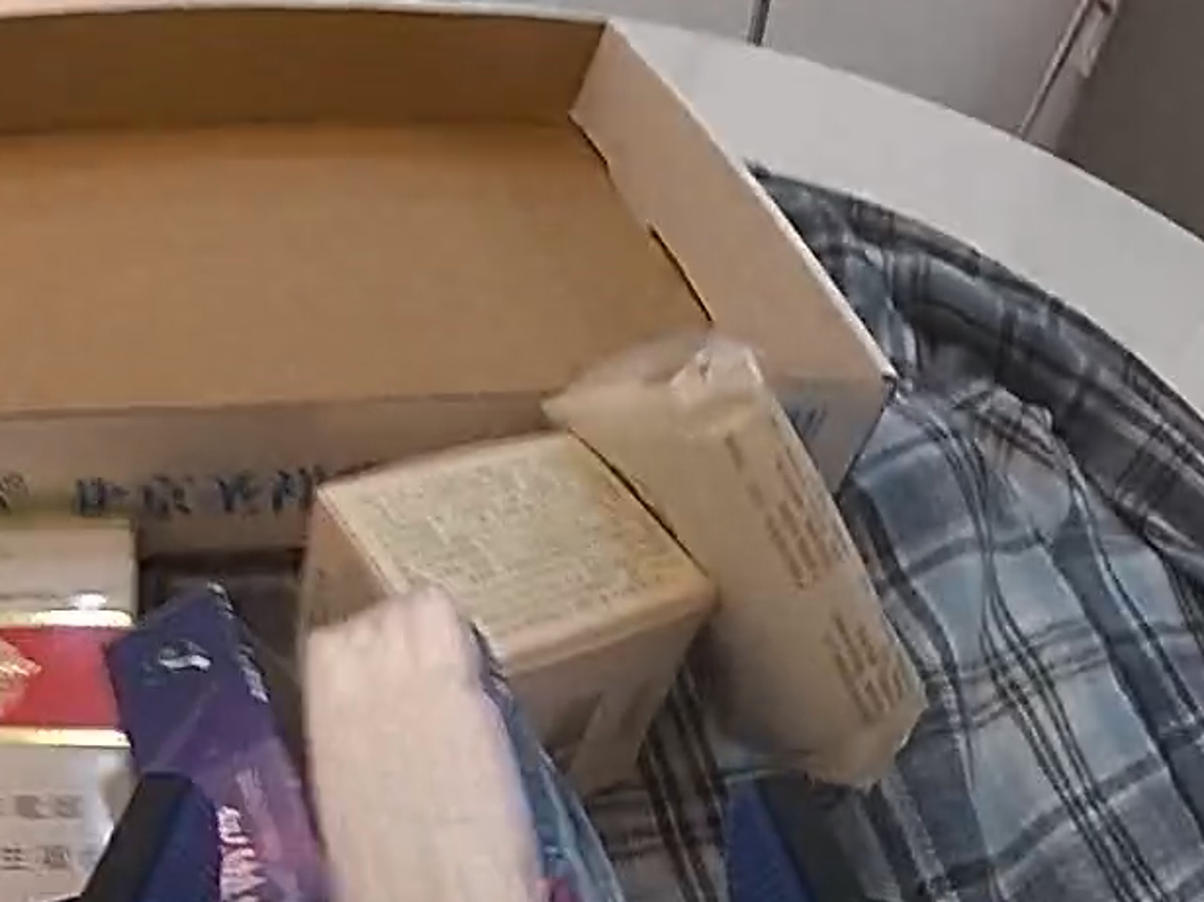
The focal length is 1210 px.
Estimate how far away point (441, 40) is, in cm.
35.6
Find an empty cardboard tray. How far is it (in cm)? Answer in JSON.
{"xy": [241, 249], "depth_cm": 31.1}
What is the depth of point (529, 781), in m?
0.135
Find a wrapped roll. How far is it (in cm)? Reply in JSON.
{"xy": [770, 542], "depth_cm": 18.3}
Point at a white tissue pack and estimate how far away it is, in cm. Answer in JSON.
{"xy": [457, 816], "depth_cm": 12.5}
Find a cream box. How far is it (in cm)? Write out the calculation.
Pixel: (506, 552)
Edges: (350, 477), (676, 673)
Size in the image = sqrt((676 - 350)**2 + (673 - 477)**2) = 380 px
True size ~ 6.1 cm
Depth = focal length * true size / size in the image = 1210 * 6.1 / 380 = 19.4 cm
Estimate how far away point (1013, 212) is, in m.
0.507
